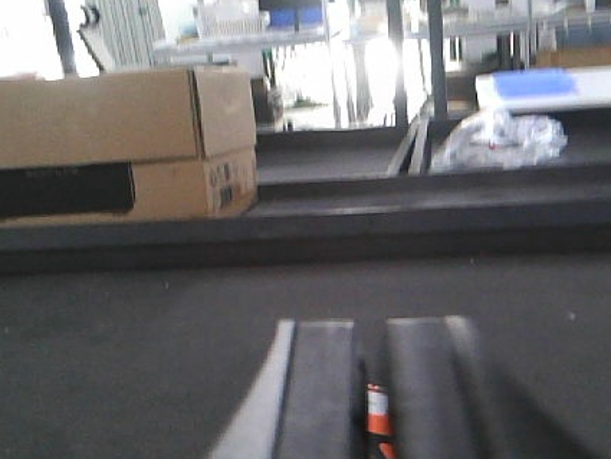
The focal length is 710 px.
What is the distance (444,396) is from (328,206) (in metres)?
1.099

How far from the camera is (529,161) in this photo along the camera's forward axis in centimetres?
151.7

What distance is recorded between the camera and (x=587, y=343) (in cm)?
74.0

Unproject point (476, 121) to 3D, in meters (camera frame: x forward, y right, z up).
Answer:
(1.684, 0.413, 0.260)

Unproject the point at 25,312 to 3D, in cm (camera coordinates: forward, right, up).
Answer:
(100.5, -37.2, -10.9)

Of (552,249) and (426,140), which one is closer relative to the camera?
(552,249)

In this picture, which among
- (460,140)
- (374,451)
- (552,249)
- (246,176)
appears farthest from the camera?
(460,140)

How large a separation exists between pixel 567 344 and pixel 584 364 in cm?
3.9

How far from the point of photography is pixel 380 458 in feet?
0.271

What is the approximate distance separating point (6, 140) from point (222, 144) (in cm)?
30.7

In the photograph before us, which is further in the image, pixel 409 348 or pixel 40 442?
pixel 40 442

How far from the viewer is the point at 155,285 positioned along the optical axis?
3.369ft

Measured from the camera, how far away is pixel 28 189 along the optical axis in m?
1.104

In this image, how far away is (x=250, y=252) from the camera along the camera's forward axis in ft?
3.432

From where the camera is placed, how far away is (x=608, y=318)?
2.548 ft

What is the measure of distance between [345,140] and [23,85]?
97.2 cm

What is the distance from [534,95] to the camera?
204.9cm

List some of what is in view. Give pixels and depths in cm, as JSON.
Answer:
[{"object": "box", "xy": [79, 144], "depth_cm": 106.2}, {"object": "orange scanner gun", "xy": [375, 416], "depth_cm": 8.7}]
